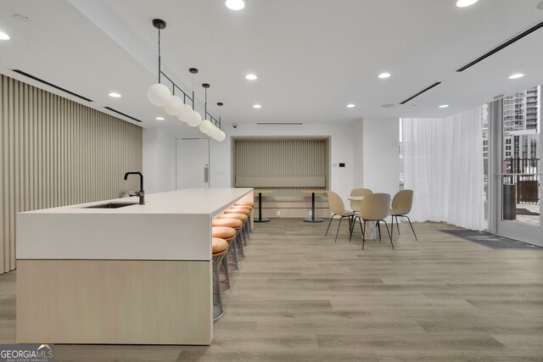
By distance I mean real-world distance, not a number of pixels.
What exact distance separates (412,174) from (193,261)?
6.22m

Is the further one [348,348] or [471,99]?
[471,99]

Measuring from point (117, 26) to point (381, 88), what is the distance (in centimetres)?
366

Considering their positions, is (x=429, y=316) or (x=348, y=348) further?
(x=429, y=316)

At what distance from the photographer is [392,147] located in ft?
20.6

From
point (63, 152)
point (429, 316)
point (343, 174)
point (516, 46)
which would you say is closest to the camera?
point (429, 316)

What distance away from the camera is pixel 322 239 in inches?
185

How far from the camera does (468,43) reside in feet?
9.02

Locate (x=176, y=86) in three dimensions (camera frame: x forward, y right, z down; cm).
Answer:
(381, -138, -138)

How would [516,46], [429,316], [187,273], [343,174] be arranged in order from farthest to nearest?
[343,174] → [516,46] → [429,316] → [187,273]

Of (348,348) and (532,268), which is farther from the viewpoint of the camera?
(532,268)

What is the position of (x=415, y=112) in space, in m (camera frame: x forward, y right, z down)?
(5.80, 3.18, -1.52)

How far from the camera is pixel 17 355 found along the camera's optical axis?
1.62 metres

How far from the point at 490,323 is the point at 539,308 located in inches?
25.6

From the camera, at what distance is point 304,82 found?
154 inches

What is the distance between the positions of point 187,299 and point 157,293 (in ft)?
0.66

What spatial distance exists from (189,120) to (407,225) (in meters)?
5.28

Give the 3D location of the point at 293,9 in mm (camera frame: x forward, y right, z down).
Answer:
(2180, 180, -1424)

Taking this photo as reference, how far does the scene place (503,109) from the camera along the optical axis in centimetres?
495

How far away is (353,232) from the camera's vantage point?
5281mm

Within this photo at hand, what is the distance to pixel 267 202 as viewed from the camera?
24.6ft

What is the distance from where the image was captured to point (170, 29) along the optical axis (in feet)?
8.05

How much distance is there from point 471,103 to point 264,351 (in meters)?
5.84
